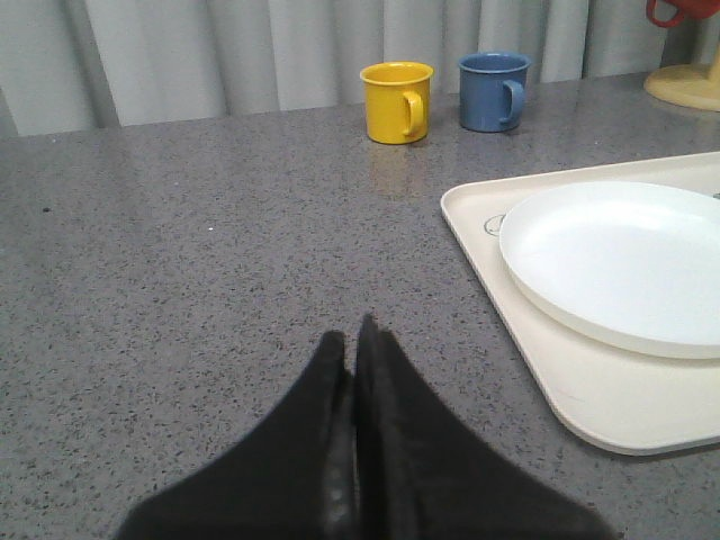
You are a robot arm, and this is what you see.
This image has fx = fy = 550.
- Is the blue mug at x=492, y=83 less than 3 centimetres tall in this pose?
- No.
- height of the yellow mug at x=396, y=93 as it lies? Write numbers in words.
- Seven centimetres.
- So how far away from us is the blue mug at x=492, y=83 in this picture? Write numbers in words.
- Fifty-seven centimetres.
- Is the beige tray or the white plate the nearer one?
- The beige tray.
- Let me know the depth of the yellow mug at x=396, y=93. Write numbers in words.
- Fifty-five centimetres.
